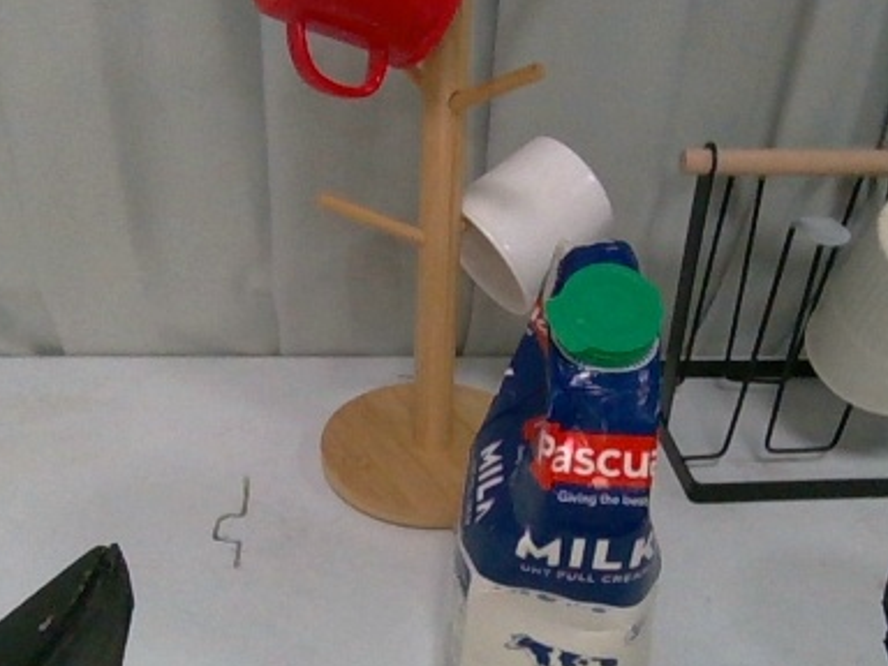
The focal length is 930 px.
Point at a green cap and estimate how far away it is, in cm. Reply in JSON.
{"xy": [604, 317], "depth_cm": 26.0}
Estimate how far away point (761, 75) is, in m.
0.520
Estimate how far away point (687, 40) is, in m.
0.500
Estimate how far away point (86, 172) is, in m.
0.521
